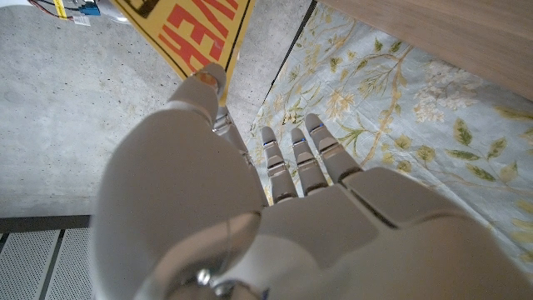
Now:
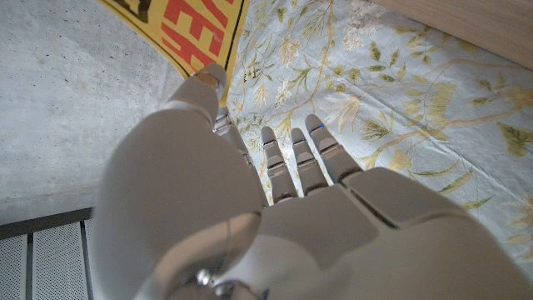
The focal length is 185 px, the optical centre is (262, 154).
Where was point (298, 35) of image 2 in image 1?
[352, 89]
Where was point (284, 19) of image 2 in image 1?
[337, 69]
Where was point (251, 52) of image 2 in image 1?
[295, 96]
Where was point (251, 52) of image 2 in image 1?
[294, 97]
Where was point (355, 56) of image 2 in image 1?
[429, 131]
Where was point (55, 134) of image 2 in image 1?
[101, 146]
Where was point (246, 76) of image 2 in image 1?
[285, 119]
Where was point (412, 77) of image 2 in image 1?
[531, 185]
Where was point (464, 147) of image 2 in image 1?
out of view
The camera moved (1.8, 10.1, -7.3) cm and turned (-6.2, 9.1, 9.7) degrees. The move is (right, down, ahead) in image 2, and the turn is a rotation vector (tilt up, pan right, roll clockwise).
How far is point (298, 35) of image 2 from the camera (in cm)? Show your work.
In image 1: (352, 89)
Lens distortion: small, but non-square pixels can throw off triangulation
Depth by eye ≈ 62.6 cm
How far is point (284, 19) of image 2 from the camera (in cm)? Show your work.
In image 1: (337, 69)
Lens distortion: small, but non-square pixels can throw off triangulation
Depth by eye ≈ 66.9 cm
